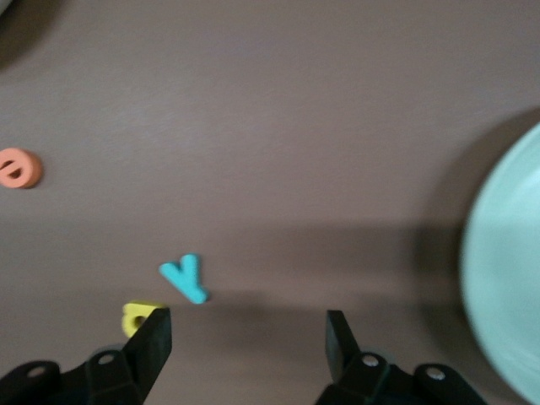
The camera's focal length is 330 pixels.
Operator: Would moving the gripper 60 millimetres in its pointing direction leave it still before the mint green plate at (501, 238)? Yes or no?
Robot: no
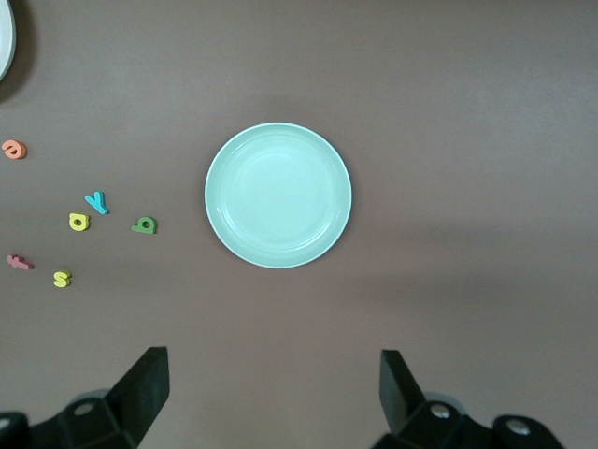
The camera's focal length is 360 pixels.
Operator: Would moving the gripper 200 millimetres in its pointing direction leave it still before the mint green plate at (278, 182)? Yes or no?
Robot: yes
